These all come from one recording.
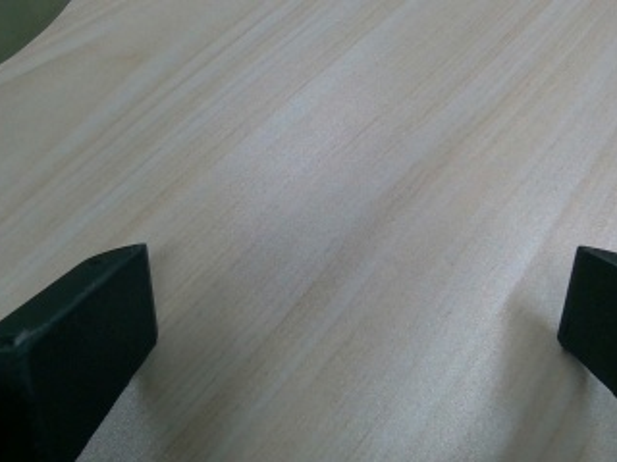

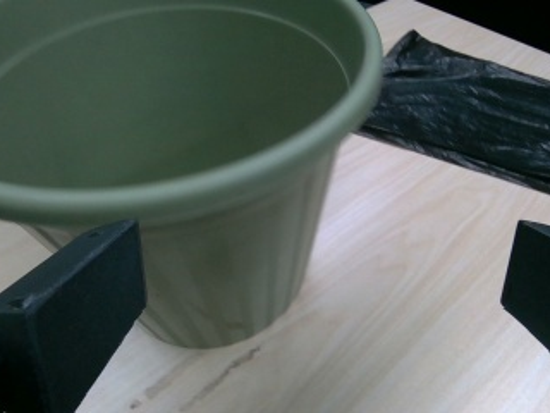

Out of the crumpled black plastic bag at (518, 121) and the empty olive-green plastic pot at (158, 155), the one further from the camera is the crumpled black plastic bag.
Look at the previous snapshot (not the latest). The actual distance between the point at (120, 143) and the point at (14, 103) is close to 40 mm.
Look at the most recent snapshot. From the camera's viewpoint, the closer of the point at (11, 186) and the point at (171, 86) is the point at (11, 186).
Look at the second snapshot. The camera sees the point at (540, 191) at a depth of 361 mm.
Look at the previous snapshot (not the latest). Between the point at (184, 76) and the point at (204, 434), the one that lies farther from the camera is the point at (184, 76).
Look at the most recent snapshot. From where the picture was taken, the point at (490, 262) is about 313 mm away.
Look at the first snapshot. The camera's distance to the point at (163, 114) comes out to 128 mm.
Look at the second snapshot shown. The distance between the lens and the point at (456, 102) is 453 mm.
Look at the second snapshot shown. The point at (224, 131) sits 329 mm from the camera.
